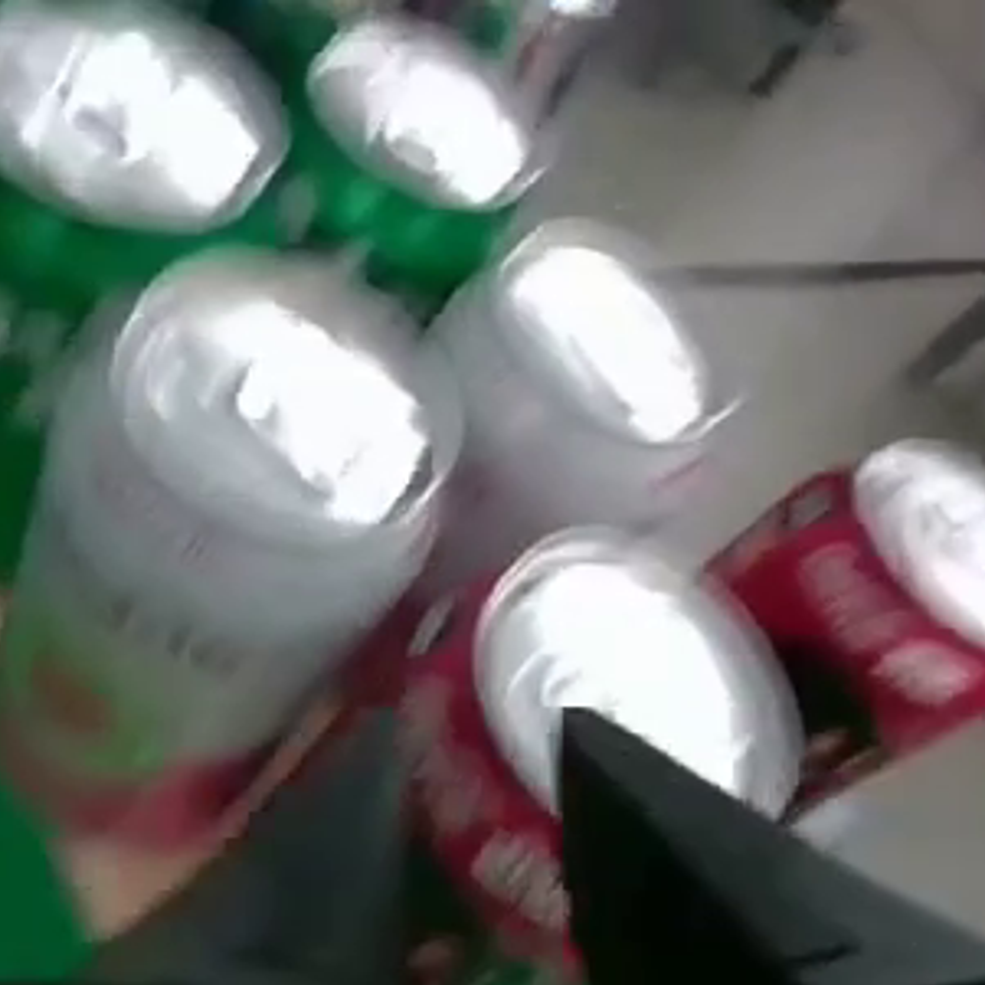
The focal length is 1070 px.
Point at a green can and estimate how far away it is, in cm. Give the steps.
Location: (417, 161)
Opposite edges: (301, 87), (508, 218)
Size in the image = √((508 − 301)² + (218 − 87)²) = 245 px
True size ≈ 5.0 cm
Depth = focal length × true size / size in the image = 1070 × 5.0 / 245 = 21.8 cm
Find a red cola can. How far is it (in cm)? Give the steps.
Location: (904, 577)
Opposite edges: (820, 477), (954, 728)
Size in the image = √((954 − 820)² + (728 − 477)²) = 285 px
True size ≈ 6.0 cm
Depth = focal length × true size / size in the image = 1070 × 6.0 / 285 = 22.5 cm
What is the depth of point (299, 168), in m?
0.219
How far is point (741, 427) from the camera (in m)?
2.260
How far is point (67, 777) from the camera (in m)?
0.203
